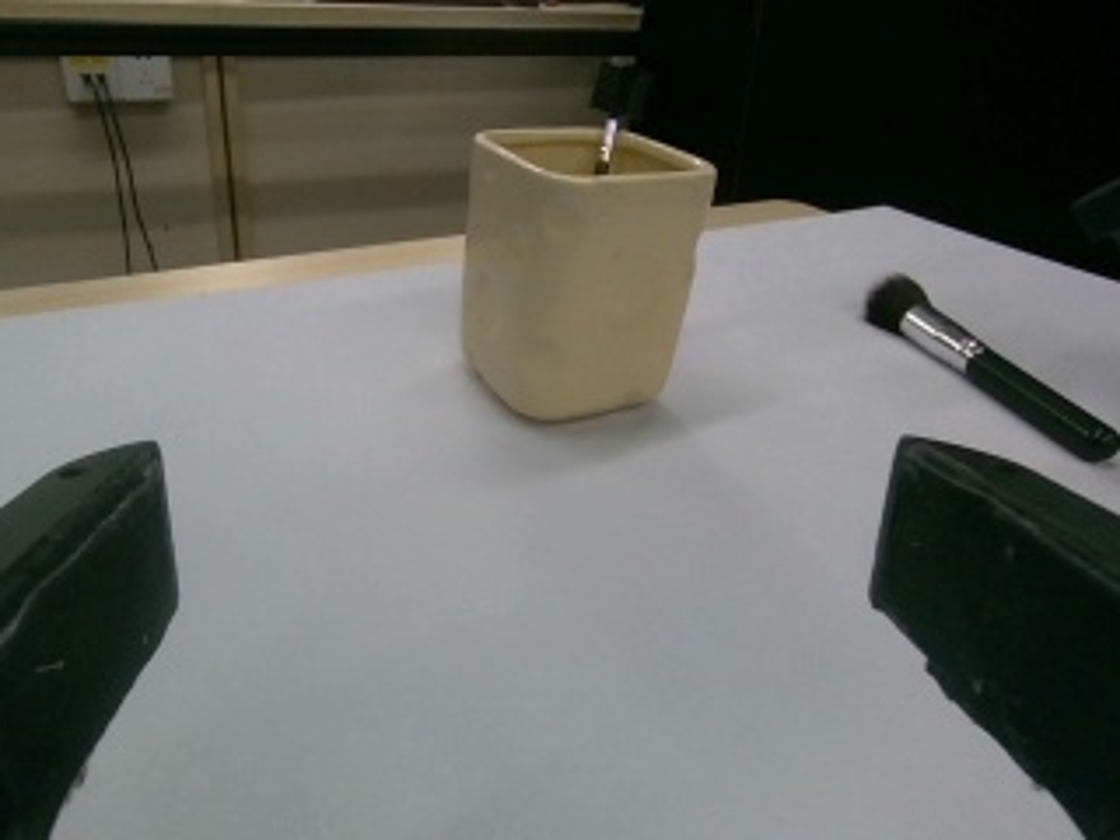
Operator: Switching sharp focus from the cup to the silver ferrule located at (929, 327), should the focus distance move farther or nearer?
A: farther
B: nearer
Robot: A: farther
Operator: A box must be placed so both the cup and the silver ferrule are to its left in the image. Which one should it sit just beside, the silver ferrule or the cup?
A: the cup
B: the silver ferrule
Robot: B: the silver ferrule
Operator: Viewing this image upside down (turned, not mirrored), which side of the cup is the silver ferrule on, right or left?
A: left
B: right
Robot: A: left
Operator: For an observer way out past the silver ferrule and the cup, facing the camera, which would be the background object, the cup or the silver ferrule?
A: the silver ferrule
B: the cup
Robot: B: the cup
